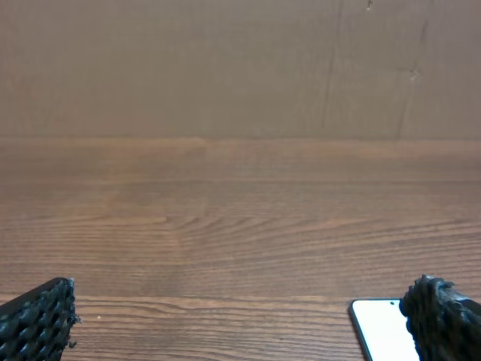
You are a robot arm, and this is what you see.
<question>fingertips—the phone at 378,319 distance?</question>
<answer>9.2 in from the fingertips.</answer>
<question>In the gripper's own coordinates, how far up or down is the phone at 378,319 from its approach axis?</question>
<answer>Move the gripper 6.0 in down.</answer>
